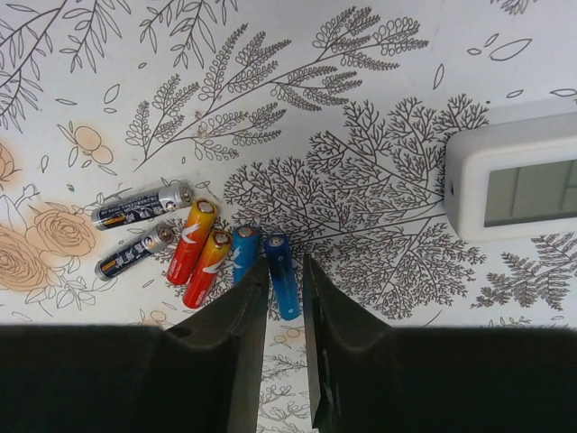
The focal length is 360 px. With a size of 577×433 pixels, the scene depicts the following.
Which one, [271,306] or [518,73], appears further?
[271,306]

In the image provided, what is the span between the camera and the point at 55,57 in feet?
0.38

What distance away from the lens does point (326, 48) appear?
0.11m

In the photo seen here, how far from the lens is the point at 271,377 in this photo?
209mm

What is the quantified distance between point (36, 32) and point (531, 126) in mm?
161

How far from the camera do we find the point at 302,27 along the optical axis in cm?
10.7

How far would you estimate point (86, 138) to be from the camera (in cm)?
13.2

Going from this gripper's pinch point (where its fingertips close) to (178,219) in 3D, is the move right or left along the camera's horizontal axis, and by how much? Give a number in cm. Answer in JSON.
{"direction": "left", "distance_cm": 4.5}

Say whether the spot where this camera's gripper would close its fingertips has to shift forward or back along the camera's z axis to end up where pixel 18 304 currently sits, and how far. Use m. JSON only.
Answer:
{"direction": "forward", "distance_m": 0.040}

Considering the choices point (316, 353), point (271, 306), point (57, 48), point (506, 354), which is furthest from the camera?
point (271, 306)

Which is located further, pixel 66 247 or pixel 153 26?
pixel 66 247

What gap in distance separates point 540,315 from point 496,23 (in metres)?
0.13

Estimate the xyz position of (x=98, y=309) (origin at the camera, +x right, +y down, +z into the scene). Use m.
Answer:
(-0.101, 0.047, 0.187)

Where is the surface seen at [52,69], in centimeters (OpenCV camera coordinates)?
(-8.0, -5.2, 11.9)

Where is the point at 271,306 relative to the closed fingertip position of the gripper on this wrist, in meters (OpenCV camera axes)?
(-0.007, 0.023, 0.026)

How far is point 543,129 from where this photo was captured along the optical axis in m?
0.11

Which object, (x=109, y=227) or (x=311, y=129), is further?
(x=109, y=227)

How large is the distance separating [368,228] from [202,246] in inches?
2.71

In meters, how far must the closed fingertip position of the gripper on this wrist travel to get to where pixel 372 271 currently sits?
0.04

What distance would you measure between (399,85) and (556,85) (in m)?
0.05

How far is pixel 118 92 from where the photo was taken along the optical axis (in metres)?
0.12

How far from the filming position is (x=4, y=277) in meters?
0.18

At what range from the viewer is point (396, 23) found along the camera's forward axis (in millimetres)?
105

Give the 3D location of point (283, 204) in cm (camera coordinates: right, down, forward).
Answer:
(-0.2, -0.6, 14.2)

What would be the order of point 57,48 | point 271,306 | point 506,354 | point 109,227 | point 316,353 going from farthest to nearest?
point 271,306 > point 109,227 > point 57,48 > point 316,353 > point 506,354

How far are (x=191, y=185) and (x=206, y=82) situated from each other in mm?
41
